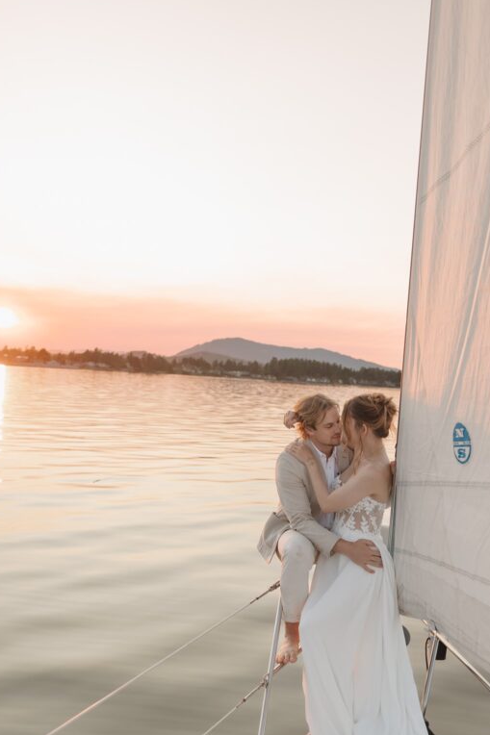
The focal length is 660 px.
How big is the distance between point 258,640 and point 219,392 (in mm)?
40323

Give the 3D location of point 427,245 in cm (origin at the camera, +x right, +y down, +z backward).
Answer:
(59, -40, -212)

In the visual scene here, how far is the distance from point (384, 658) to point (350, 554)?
0.38 m

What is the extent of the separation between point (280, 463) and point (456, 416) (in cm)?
108

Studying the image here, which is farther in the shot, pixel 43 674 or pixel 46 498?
pixel 46 498

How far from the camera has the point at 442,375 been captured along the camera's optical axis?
6.51ft

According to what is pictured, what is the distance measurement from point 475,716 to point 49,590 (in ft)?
12.2

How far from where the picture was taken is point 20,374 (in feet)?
223

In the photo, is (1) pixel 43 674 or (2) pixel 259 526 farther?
(2) pixel 259 526

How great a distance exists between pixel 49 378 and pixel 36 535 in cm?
5695

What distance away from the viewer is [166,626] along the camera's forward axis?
5.32 meters

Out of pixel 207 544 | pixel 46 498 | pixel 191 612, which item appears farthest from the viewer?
pixel 46 498

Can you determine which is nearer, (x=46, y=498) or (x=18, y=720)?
(x=18, y=720)

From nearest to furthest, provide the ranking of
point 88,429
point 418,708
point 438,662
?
point 418,708
point 438,662
point 88,429

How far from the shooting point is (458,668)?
4.68 metres

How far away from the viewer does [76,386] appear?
47.6m

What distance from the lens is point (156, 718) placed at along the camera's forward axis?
3900 millimetres

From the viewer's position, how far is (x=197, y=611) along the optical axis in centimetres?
558

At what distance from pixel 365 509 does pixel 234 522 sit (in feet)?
20.2

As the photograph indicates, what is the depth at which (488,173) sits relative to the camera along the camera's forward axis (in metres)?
1.80

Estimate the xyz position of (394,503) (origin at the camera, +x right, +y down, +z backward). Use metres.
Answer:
(0.52, 0.48, -2.30)

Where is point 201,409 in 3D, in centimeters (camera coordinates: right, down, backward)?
(-180, 174, -2745)

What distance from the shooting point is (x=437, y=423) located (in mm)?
1999
